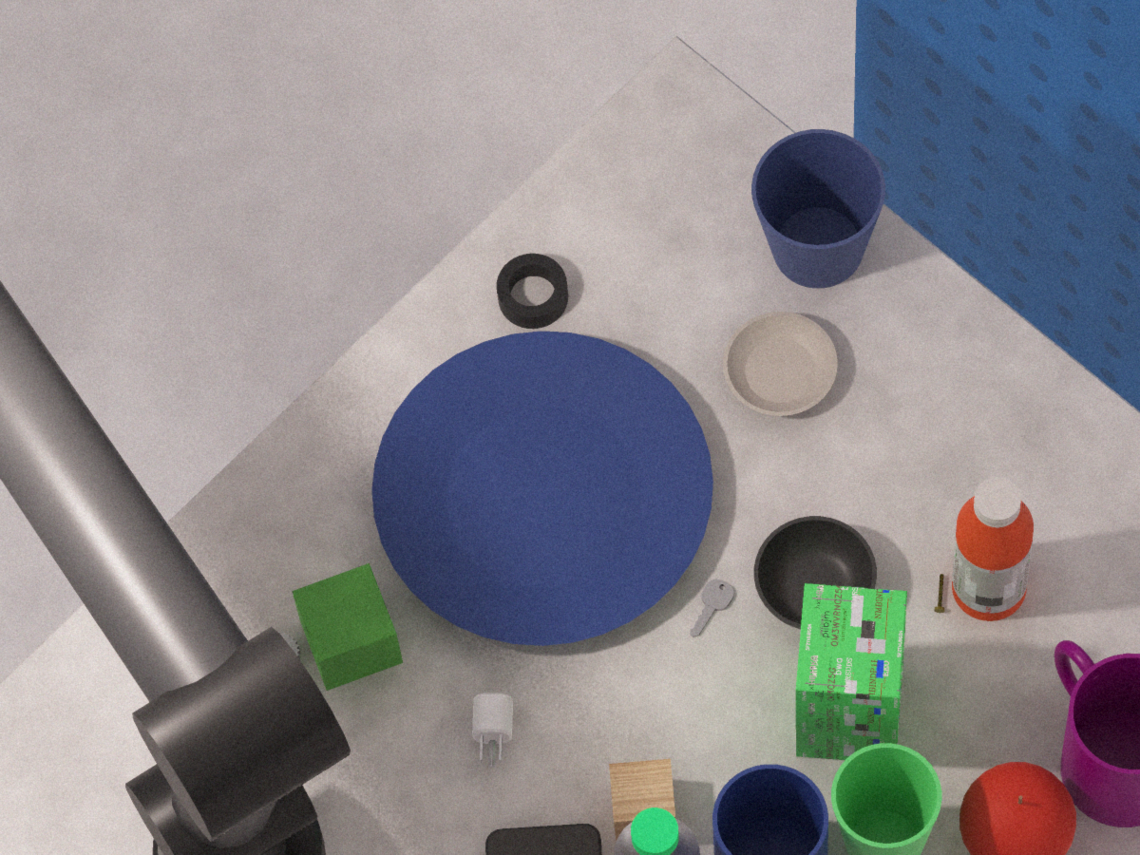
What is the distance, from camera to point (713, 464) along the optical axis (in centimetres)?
321.8

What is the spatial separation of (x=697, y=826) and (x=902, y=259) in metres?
0.438

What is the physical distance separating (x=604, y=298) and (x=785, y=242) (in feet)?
0.502

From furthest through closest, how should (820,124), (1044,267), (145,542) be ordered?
1. (820,124)
2. (1044,267)
3. (145,542)

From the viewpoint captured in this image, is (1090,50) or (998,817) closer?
(998,817)

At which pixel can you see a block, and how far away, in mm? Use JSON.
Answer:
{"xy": [639, 789], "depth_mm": 3083}

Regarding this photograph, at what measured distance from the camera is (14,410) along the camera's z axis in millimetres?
2731

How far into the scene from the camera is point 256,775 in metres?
2.615

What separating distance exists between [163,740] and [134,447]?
1.596 meters

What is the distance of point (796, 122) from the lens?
4.288 meters

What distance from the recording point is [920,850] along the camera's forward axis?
3055mm

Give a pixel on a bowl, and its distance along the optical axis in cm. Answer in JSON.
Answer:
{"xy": [810, 563], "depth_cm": 318.1}

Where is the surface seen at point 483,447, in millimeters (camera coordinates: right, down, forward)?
(-60, 14, 3226)

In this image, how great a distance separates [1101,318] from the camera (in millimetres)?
3729

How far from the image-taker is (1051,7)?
3.374 meters

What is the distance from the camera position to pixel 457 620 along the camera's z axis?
3.156m

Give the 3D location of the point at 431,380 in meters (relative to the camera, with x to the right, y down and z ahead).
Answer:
(-0.095, -0.032, 3.229)

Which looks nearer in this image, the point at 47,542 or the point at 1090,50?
the point at 47,542

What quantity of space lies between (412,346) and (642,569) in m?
0.237
